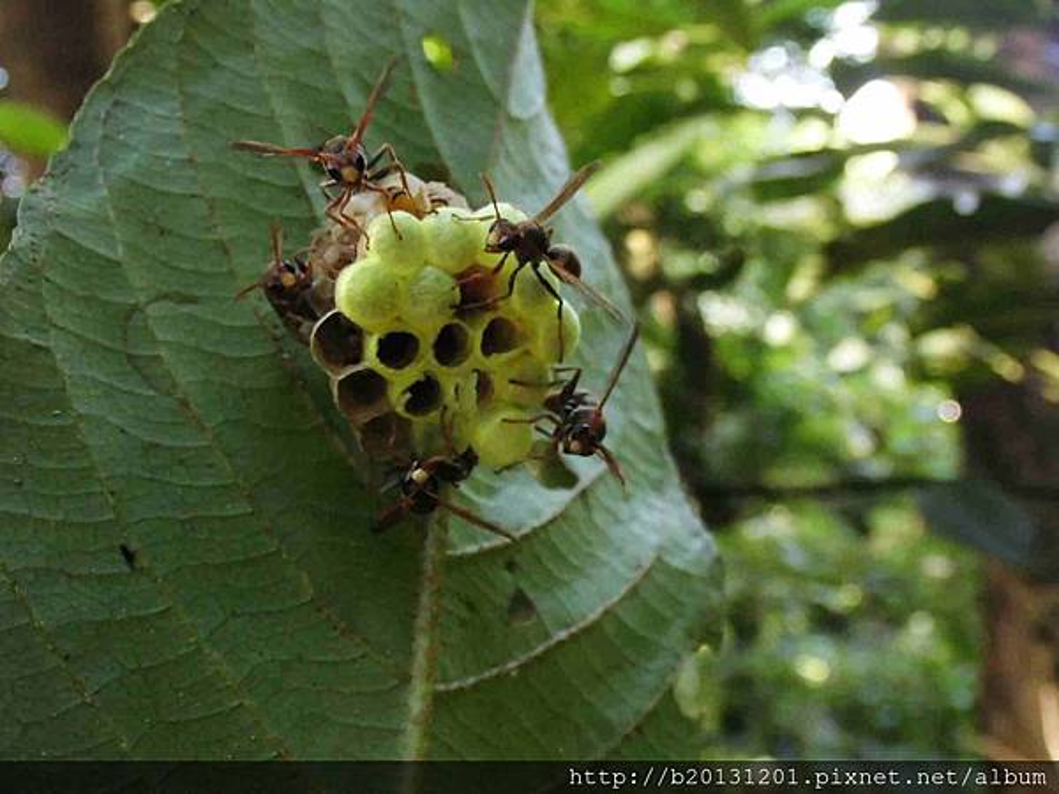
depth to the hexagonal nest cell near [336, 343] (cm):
13.7
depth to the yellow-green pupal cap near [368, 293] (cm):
13.1
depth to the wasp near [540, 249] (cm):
13.2
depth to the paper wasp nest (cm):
13.3
